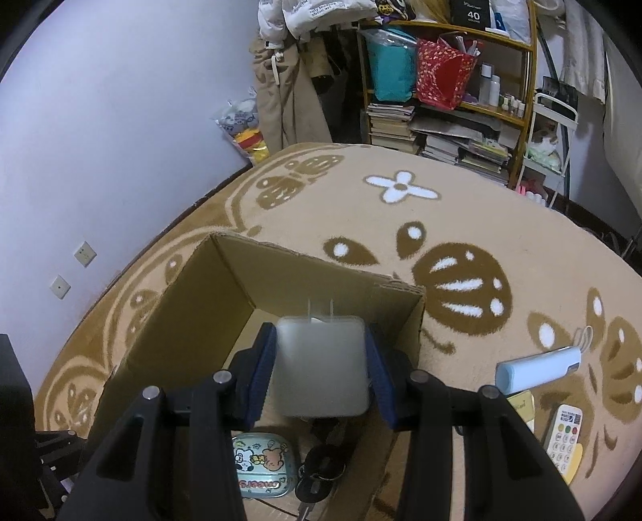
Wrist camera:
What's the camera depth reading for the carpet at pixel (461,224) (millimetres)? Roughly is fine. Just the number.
271
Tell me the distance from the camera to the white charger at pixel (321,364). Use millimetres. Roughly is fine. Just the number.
107
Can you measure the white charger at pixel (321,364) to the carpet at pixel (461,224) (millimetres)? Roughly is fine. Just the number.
261
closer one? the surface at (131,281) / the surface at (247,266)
surface at (247,266)
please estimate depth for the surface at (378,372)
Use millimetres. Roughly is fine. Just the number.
87
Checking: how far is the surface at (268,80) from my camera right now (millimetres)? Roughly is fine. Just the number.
784
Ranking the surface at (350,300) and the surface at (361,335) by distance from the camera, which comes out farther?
surface at (350,300)
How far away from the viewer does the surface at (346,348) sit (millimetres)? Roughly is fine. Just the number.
109
